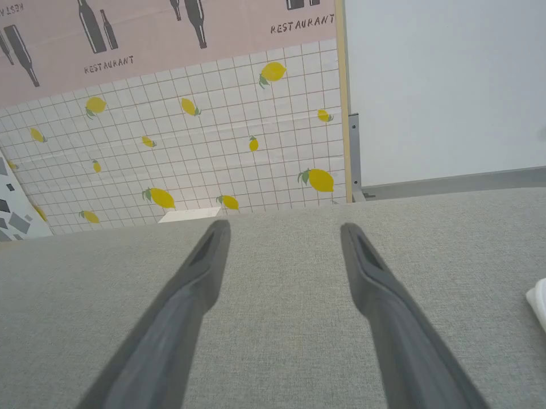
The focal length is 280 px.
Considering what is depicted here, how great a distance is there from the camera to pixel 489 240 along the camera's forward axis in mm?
300

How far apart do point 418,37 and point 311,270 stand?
85.8 cm

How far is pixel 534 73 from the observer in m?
0.81

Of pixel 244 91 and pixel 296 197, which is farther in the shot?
pixel 296 197

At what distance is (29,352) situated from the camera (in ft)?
0.86

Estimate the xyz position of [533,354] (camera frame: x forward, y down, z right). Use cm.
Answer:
(18.9, 10.7, 18.5)

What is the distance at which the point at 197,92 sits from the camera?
2.651ft

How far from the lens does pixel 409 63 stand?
84.7 centimetres

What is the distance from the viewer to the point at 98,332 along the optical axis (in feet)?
0.89

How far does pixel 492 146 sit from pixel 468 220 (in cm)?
80.3

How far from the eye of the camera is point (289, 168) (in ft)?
2.88

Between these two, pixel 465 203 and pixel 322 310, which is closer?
pixel 322 310

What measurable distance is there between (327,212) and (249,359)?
242 millimetres

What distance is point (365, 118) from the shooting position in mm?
937

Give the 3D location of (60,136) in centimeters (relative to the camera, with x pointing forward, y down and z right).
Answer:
(92.4, -22.8, -71.1)

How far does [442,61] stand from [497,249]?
783mm

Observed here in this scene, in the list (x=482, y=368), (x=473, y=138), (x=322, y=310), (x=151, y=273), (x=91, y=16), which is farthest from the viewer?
(x=473, y=138)

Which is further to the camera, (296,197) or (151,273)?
(296,197)

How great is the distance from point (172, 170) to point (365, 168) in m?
0.68

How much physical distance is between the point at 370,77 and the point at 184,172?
0.67 metres

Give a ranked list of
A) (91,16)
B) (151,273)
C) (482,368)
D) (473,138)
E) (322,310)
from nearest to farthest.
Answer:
(482,368) → (322,310) → (151,273) → (91,16) → (473,138)

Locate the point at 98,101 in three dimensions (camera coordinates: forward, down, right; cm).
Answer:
(85.3, -31.8, -53.6)

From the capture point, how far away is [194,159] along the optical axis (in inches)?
35.66
